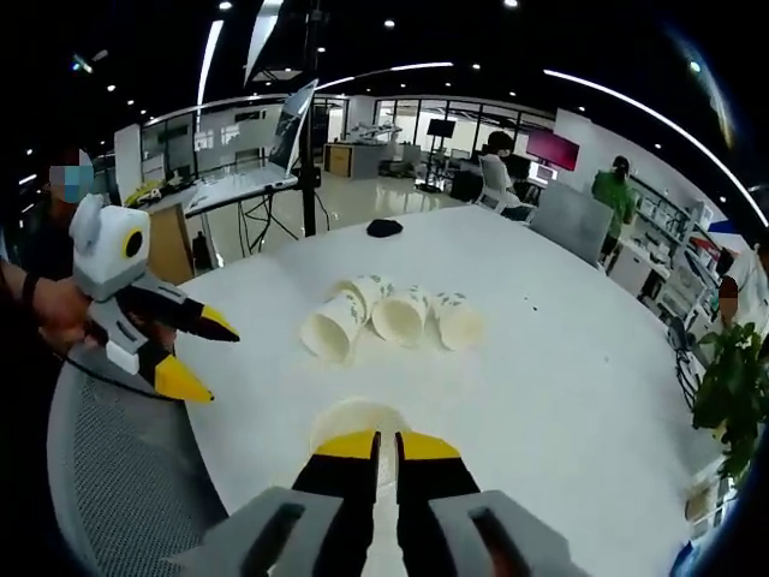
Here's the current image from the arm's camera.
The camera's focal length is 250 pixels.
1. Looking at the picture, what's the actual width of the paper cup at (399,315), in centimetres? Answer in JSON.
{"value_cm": 6.9}
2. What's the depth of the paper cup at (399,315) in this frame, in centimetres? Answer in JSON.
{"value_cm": 33.8}
